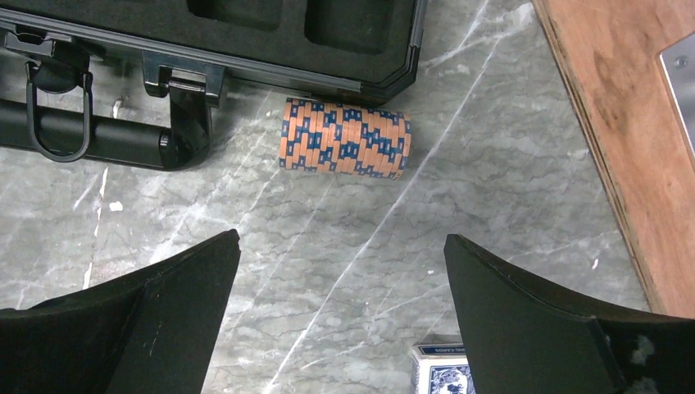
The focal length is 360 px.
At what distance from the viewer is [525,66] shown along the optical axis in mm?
237

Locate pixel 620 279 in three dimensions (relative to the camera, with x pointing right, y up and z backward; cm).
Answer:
(20.3, -6.4, -26.9)

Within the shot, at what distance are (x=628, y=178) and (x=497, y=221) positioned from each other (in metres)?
0.10

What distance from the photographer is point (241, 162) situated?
217mm

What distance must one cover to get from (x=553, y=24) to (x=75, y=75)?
27.2 cm

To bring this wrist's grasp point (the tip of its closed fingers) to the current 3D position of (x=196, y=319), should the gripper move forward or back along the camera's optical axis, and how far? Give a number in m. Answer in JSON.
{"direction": "back", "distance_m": 0.039}

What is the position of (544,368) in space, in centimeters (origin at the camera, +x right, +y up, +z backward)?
(3.9, -3.5, -7.2)

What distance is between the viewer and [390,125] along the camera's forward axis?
0.19m

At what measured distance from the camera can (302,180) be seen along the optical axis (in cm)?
22.4

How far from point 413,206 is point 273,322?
12.0cm

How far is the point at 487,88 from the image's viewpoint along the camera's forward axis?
0.23m

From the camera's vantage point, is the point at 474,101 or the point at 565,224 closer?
the point at 474,101

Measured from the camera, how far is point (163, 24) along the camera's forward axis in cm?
15.3

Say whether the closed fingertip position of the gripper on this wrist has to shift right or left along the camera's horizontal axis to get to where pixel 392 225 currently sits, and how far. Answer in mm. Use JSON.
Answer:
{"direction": "right", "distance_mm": 31}

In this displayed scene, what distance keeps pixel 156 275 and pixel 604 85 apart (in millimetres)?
277

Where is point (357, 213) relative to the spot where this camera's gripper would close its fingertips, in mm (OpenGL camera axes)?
(8, 7, -83)

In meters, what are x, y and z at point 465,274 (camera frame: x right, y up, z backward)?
(0.039, -0.027, -0.122)

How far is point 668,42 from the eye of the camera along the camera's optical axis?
0.24 metres

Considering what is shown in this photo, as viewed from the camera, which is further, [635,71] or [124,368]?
[635,71]

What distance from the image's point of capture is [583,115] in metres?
0.24

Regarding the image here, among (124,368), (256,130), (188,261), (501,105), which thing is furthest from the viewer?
(501,105)

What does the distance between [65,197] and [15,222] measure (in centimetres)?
3.1

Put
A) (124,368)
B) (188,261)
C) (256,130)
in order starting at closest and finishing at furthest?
(124,368) → (188,261) → (256,130)

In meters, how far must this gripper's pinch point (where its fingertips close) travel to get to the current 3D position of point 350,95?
0.08

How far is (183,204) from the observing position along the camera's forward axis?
0.21 metres

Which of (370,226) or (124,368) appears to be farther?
(370,226)

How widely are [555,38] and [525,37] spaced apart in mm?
18
